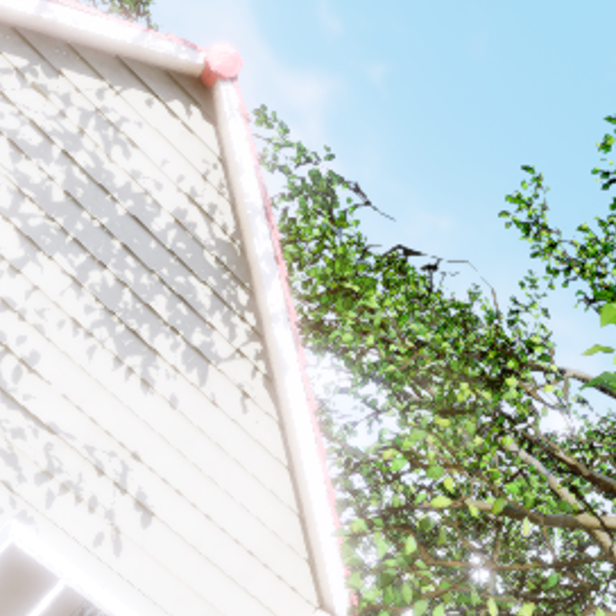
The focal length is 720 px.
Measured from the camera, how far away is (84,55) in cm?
672

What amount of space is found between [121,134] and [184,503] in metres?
3.29

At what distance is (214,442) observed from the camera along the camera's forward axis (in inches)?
256

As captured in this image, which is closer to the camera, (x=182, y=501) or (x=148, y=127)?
(x=182, y=501)

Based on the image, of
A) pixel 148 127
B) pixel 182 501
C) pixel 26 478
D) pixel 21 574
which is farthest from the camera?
pixel 21 574

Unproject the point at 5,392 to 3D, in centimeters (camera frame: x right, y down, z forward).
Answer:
(-232, 66, 600)

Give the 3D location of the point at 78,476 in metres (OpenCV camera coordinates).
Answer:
(-1.79, 1.34, 6.06)

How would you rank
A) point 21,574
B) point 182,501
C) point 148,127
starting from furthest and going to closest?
point 21,574 > point 148,127 > point 182,501

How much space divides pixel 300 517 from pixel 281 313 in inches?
72.9

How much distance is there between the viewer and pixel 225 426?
6.55 m

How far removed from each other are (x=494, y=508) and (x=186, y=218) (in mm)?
3716

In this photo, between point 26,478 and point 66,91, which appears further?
point 66,91

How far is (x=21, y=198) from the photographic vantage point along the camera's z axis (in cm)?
631

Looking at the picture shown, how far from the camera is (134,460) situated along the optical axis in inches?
246

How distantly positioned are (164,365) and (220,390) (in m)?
0.54

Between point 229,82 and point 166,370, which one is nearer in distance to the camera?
point 166,370

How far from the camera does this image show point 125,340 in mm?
6386

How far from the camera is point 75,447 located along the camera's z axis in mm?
6092

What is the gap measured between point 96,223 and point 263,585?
3451 mm

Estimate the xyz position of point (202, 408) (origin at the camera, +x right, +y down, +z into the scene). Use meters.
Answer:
(-0.88, 0.88, 6.51)

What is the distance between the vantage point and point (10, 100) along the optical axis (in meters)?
6.43

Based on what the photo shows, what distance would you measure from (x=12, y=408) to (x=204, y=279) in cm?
187

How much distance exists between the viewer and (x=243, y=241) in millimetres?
6937
